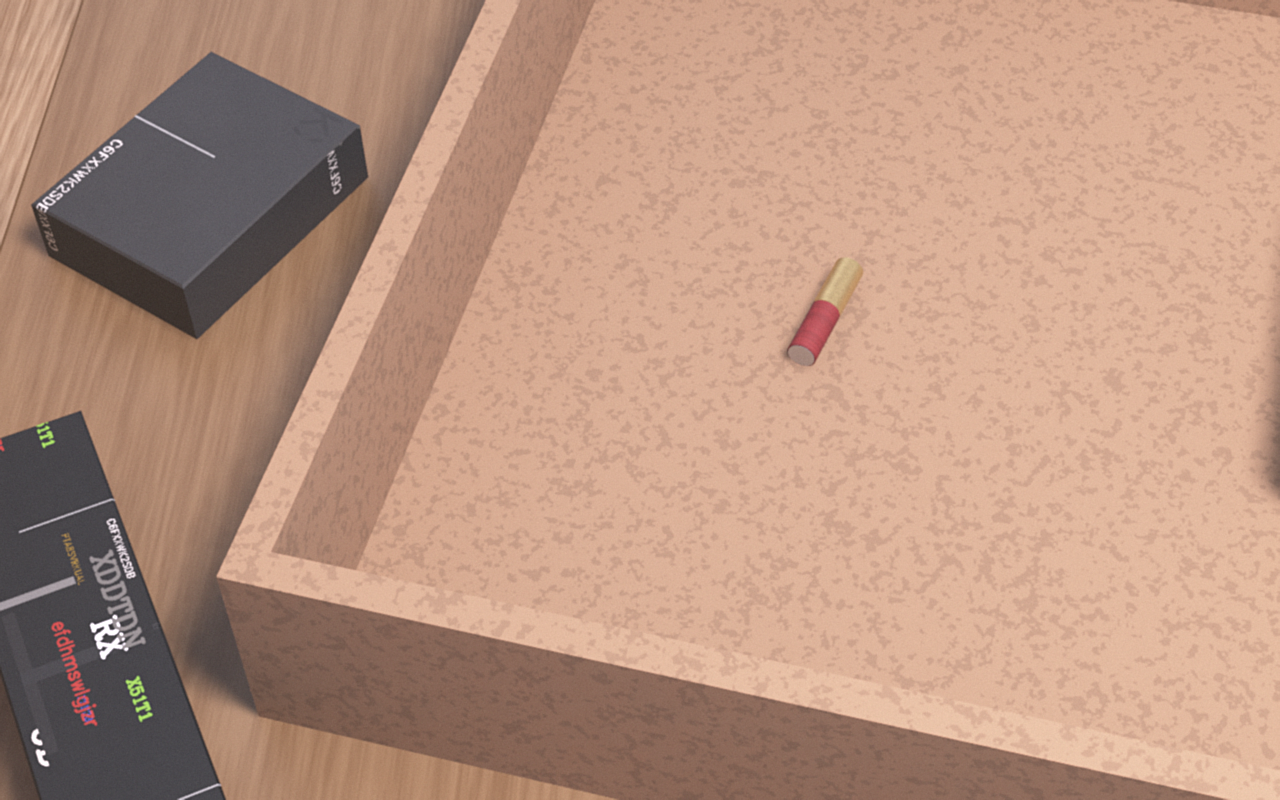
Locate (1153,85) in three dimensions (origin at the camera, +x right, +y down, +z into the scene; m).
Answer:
(0.194, -0.119, 0.816)

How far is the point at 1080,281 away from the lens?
2.477ft

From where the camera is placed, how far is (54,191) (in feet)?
2.483

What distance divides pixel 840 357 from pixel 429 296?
14.1 centimetres

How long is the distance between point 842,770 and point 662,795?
2.49 inches

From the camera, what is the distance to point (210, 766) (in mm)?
600

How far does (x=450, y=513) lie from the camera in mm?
698

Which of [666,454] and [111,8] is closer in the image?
[666,454]

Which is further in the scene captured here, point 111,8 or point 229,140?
point 111,8

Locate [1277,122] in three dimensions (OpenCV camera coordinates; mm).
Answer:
(236, -103, 803)

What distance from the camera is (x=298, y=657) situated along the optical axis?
62.0 centimetres

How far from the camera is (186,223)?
746mm

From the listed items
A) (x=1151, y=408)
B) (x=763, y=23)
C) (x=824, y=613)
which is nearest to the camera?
(x=824, y=613)

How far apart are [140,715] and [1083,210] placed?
37.7cm

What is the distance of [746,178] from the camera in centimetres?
78.9

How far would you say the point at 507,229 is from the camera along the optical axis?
77.6 cm

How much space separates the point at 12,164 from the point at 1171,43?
1190mm

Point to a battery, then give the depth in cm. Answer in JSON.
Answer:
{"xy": [825, 311], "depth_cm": 73.5}
